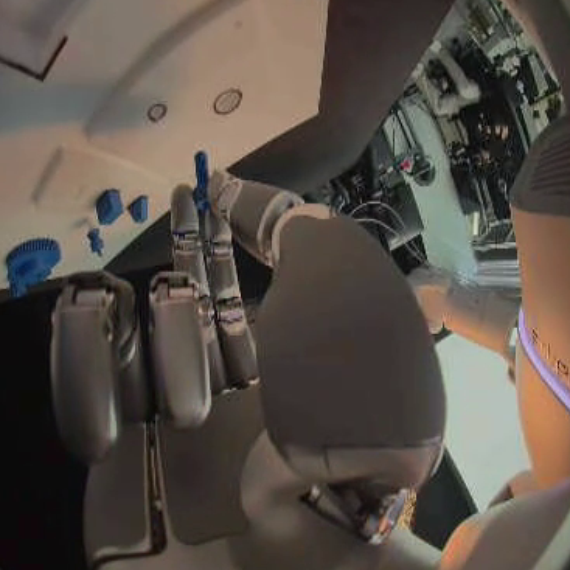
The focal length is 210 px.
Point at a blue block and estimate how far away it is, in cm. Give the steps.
Location: (111, 207)
Edges: (110, 190), (110, 224)
Span in pixels = 224 - 190 = 34 px
True span ≈ 2.2 cm
Distance from the camera = focal length × true span / span in pixels = 210 × 2.2 / 34 = 13.6 cm
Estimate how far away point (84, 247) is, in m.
0.201
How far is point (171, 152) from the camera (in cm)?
15.2
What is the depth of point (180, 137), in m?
0.142
